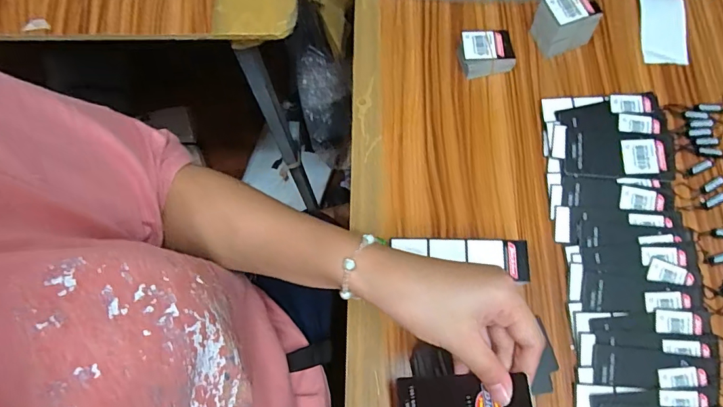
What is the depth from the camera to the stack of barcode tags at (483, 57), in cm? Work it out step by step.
Opposite edges: (458, 54), (515, 54)
Physical size parallel to the image plane ~ 6.1 cm
Size in the image = 515 - 458 = 57 px
Focal length ~ 440 px
Depth = focal length * physical size / size in the image = 440 * 6.1 / 57 = 47.1 cm
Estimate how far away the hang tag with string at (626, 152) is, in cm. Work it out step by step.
Opposite edges: (565, 153), (674, 159)
Physical size parallel to the image plane ~ 10.8 cm
Size in the image = sqrt((674 - 565)**2 + (159 - 153)**2) = 109 px
Depth = focal length * physical size / size in the image = 440 * 10.8 / 109 = 43.6 cm
